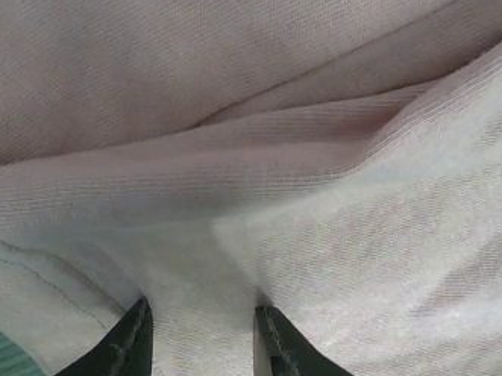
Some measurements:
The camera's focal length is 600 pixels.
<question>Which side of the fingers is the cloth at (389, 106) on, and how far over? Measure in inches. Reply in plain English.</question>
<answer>Looks like 1.3 inches to the right.</answer>
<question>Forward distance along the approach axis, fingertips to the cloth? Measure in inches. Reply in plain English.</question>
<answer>0.2 inches from the fingertips.</answer>
